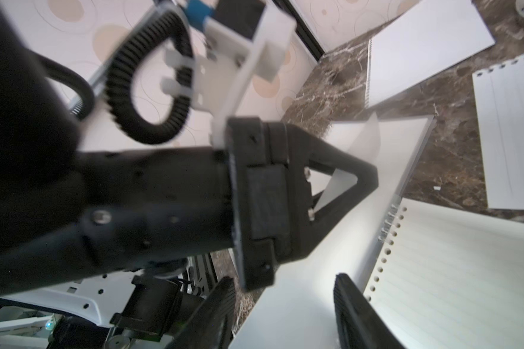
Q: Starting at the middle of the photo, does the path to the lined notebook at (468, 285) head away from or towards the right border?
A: Towards
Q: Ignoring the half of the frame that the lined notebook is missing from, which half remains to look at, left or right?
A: Right
